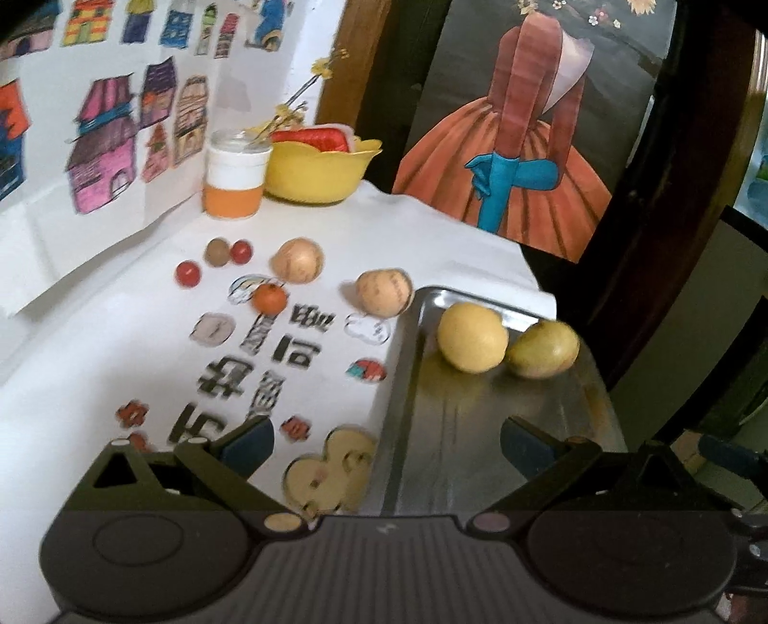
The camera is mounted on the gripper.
What's the length of the vector from the metal tray at x=438, y=462 to the yellow bowl at x=302, y=174? In m, please.
Answer:
Roughly 0.402 m.
The round tan fruit at x=473, y=339 and the metal tray: which one is nearer to the camera?
Answer:
The metal tray.
I'm about to grab the round tan fruit at x=473, y=339. How wide is it? In m, please.
Answer:
Roughly 0.058 m.
the small orange vs the yellow bowl, which is further away
Answer:
The yellow bowl.
